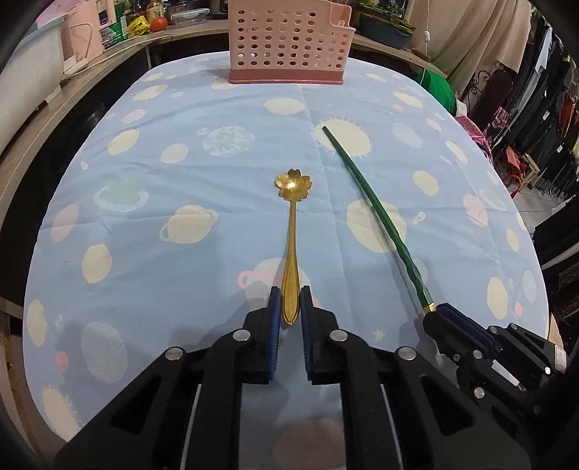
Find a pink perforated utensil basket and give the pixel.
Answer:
(287, 39)

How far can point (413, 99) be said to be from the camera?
32.0 cm

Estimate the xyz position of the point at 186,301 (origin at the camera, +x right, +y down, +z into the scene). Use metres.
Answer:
(-0.066, 0.043, 0.127)

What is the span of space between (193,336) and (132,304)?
51mm

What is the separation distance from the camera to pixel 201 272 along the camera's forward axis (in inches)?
5.40

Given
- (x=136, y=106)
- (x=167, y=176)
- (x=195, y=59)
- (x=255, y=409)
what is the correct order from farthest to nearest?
(x=195, y=59) > (x=136, y=106) > (x=167, y=176) > (x=255, y=409)

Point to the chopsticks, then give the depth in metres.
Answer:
(382,212), 0.172 metres

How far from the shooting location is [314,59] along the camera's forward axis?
0.253m

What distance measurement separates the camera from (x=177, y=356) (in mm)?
64

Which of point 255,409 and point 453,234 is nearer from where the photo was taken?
point 255,409

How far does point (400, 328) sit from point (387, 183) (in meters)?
0.130

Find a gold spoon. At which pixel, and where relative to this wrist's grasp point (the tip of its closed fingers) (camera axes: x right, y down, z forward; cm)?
[291,231], offset (0.1, -3.7, 2.7)

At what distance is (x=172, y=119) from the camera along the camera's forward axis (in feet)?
0.702

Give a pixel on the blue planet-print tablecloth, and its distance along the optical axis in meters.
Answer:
(180, 162), 0.181 meters

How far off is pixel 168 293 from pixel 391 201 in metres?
0.192

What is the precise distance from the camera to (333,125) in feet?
0.748

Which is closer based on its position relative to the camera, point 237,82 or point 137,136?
point 137,136

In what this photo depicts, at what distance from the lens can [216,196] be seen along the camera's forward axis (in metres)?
0.167

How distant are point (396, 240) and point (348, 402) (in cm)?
13.7

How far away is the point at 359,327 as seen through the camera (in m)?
0.130

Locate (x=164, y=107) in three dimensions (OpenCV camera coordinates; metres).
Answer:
(-0.170, -0.172, 0.230)
